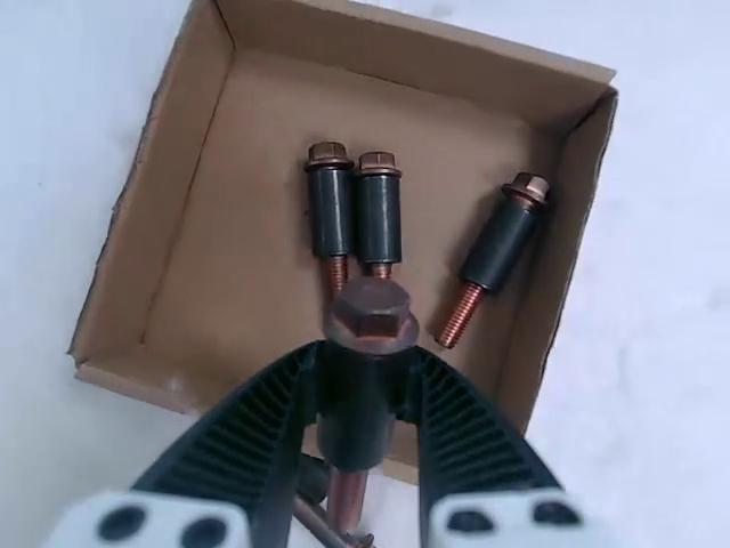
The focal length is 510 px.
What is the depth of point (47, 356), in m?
0.220
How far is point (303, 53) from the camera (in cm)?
22.0
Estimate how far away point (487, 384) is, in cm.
21.1
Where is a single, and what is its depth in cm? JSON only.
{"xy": [502, 244], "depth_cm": 20.0}
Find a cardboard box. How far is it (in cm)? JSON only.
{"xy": [439, 58], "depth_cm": 19.7}
